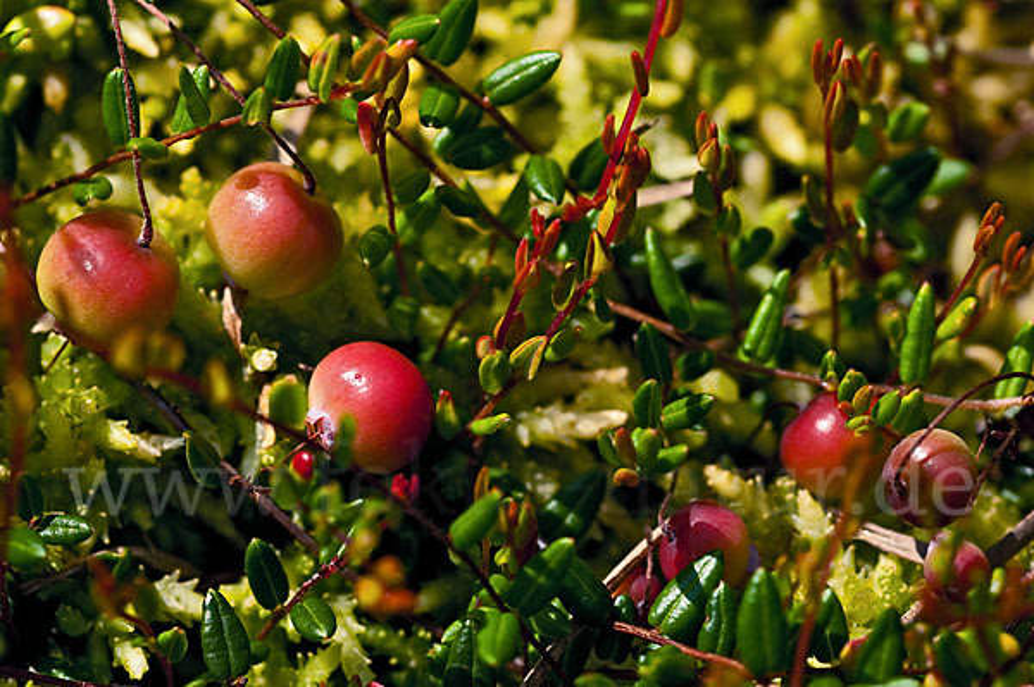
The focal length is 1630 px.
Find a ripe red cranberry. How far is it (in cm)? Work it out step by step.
Position in the image: (107, 278)
Opposite edges: (38, 264), (176, 295)
Size in the image = √((176 - 38)² + (295 - 264)²) = 141 px
Actual size ≈ 1.2 cm
Distance from the camera = focal length · actual size / size in the image = 1630 · 1.2 / 141 = 13.9 cm
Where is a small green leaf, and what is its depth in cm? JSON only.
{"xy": [762, 625], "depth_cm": 12.0}
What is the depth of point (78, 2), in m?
0.162
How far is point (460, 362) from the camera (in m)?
0.157
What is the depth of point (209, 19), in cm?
17.1
